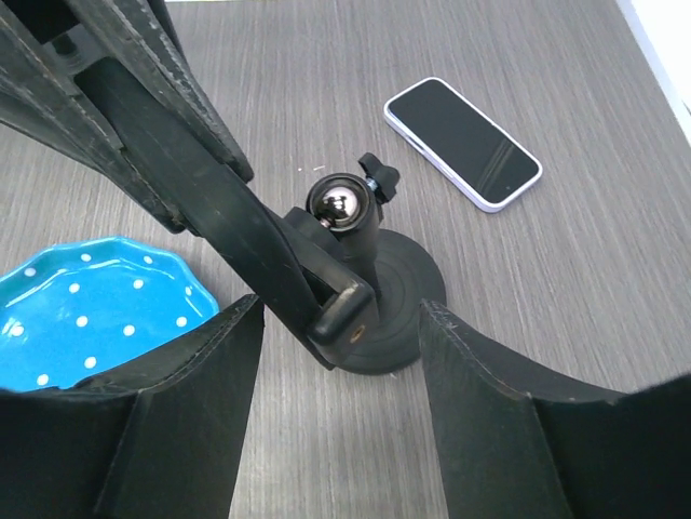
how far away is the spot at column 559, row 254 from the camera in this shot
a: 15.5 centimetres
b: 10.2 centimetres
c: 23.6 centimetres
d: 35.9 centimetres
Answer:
d
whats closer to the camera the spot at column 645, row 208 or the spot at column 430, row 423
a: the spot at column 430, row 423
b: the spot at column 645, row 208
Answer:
a
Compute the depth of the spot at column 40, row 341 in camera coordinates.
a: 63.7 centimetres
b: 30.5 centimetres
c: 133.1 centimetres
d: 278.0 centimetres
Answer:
b
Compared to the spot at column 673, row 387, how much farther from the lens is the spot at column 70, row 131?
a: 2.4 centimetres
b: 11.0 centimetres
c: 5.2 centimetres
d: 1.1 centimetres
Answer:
c
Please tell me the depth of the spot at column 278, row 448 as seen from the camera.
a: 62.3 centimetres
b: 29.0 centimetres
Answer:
b
